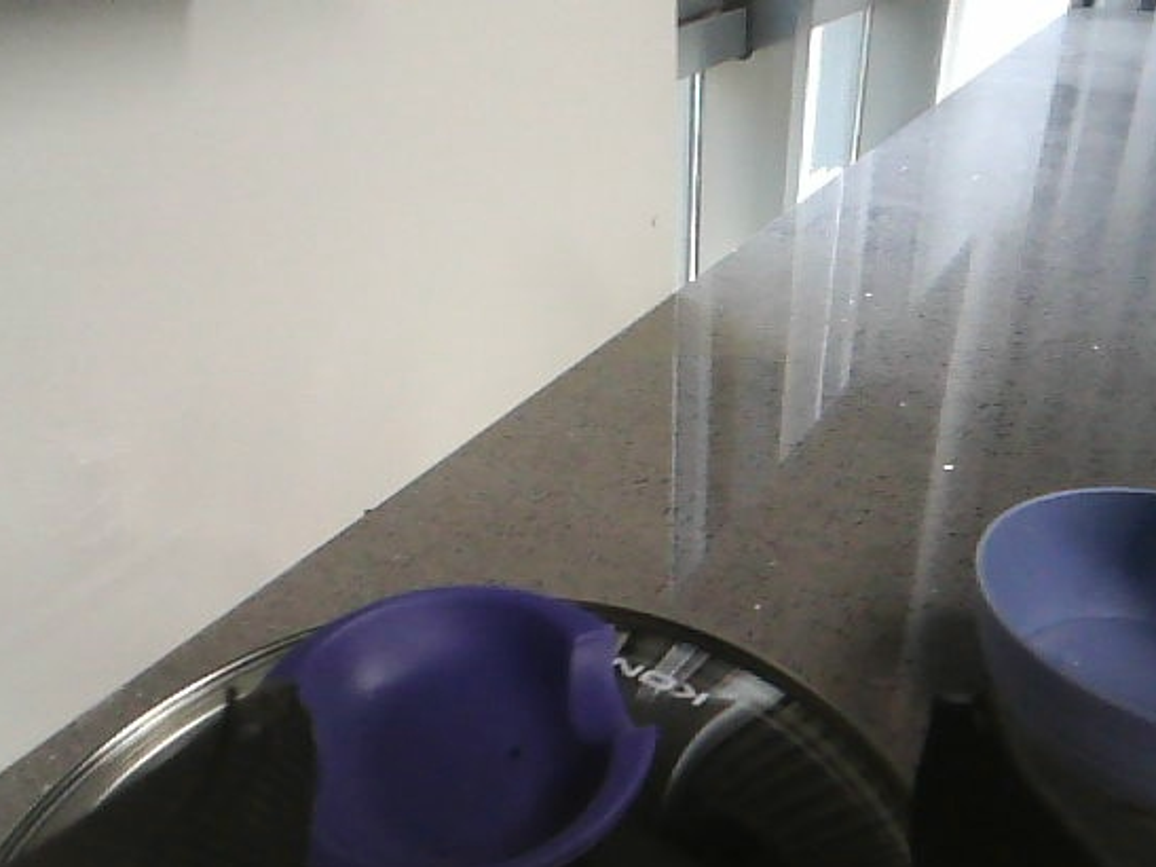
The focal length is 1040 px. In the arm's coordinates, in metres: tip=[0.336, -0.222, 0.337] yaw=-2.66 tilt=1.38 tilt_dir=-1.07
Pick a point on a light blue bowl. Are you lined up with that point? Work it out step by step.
Light blue bowl: at (1140, 607)
Going straight down, the gripper lands: below the picture
Gap right in the picture ≈ 0.211 m
Gap up in the picture ≈ 0.263 m
Picture right, in the arm's axes = (cos(yaw), sin(yaw)) = (cos(-2.66), sin(-2.66)) = (-0.886, -0.463)
Picture up, in the arm's axes = (-sin(yaw), cos(yaw)) = (0.463, -0.886)
Move = gap right × picture right + gap up × picture up = 0.211 × (-0.886, -0.463) + 0.263 × (0.463, -0.886) = (-0.065, -0.331) m
New position = tip + move = (0.336, -0.222) + (-0.065, -0.331) = (0.271, -0.553) m
Length of the move = √((-0.065)² + (-0.331)²) = 0.337 m
Lined up (within 0.02 m)? 0.337 ≥ 0.02, so no
